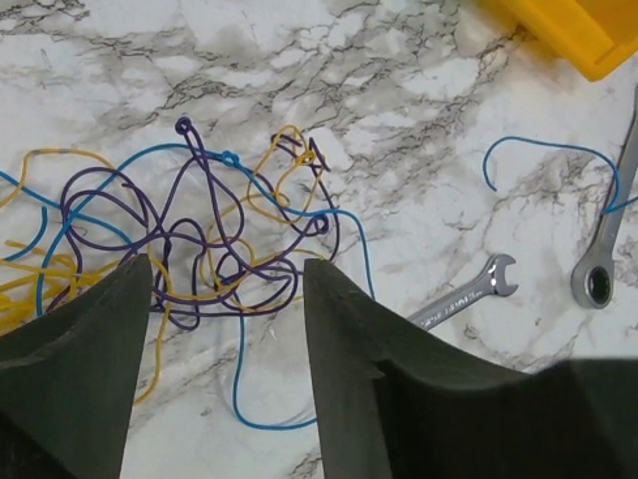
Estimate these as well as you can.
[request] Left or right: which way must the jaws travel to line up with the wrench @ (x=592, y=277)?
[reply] Right
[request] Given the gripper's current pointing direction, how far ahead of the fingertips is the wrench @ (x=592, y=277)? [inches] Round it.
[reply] 5 inches
